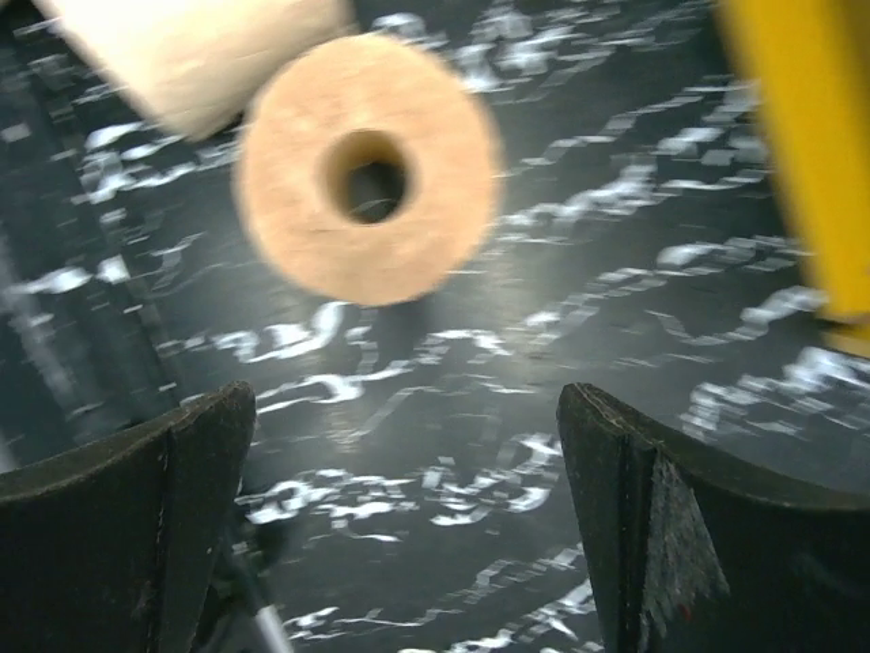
| the round tan paper roll at pixel (367, 98) depth value | 0.22 m |
| true width of the round tan paper roll at pixel (367, 98) | 0.11 m |
